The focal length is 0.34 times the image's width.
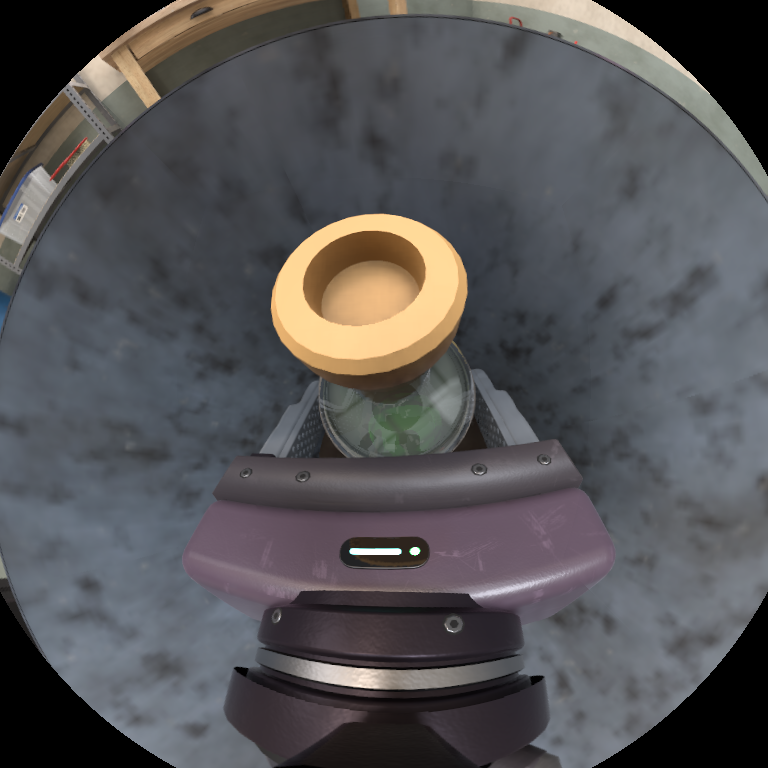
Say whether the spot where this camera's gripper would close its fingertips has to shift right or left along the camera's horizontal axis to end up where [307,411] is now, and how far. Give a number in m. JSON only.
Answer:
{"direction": "left", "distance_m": 0.047}

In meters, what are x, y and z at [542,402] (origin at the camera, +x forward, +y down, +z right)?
(0.194, 0.016, 0.134)

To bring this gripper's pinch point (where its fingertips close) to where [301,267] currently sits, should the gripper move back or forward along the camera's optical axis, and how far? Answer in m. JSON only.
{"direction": "back", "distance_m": 0.115}

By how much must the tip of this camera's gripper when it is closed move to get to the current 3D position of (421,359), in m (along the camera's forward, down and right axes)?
(-0.119, -0.007, -0.002)

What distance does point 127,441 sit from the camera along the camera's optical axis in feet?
0.288

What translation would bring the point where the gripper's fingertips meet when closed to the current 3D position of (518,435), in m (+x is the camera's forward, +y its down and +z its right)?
(-0.070, 0.017, 0.045)

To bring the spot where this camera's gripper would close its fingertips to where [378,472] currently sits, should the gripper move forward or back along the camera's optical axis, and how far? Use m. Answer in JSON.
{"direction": "back", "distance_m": 0.093}

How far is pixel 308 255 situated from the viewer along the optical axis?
0.049m

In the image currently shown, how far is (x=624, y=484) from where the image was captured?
10.2 cm

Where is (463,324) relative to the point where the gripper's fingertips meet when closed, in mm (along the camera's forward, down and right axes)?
(36, -50, 55)

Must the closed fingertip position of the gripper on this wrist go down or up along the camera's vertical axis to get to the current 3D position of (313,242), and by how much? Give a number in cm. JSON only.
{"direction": "up", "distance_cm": 3.4}

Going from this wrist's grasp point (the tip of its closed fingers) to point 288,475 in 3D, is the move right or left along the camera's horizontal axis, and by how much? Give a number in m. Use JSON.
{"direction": "left", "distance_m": 0.037}

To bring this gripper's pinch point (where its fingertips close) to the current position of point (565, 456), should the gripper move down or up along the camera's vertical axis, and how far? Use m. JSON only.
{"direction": "down", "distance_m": 0.019}

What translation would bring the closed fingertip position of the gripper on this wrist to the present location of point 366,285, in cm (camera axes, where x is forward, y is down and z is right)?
(-10.8, -2.5, -1.2)

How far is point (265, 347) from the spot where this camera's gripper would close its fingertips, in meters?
0.096

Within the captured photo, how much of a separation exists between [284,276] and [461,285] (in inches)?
1.39

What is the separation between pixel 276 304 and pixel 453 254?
0.036 m

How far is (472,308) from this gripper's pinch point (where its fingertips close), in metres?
0.080

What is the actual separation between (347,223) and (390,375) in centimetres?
3.6

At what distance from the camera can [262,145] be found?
0.204 feet
